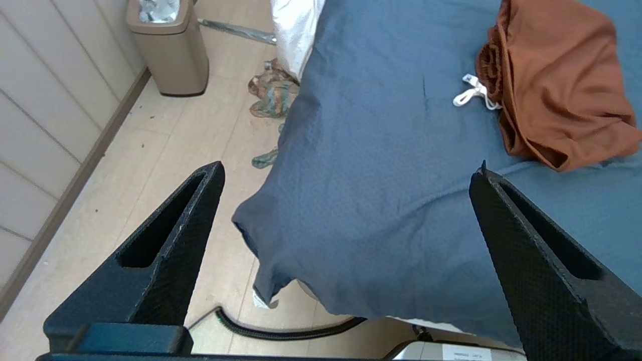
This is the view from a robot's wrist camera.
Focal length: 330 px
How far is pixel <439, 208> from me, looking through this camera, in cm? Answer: Estimated at 40.3 cm.
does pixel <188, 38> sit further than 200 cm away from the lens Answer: No
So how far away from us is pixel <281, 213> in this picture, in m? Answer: Looks like 0.418 m.
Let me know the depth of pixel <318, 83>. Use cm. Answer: It's 47.3 cm away.
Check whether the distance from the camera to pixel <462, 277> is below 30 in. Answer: Yes
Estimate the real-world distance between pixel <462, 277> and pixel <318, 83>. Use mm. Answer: The distance is about 325 mm.
